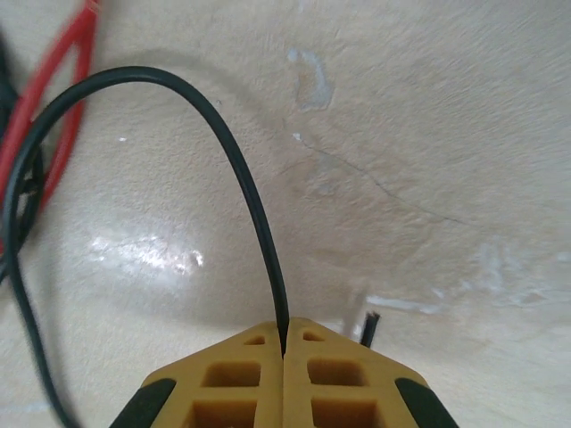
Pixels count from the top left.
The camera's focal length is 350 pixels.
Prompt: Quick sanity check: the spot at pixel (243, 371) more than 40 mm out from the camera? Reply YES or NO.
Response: YES

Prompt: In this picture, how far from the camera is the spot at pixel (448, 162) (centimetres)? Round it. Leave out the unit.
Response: 9

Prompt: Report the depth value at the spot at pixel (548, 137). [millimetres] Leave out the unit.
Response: 86

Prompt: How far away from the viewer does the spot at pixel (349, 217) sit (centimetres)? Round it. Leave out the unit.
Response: 9

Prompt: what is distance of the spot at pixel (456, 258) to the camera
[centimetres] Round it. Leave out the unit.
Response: 10

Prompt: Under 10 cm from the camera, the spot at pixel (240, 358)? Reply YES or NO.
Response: YES

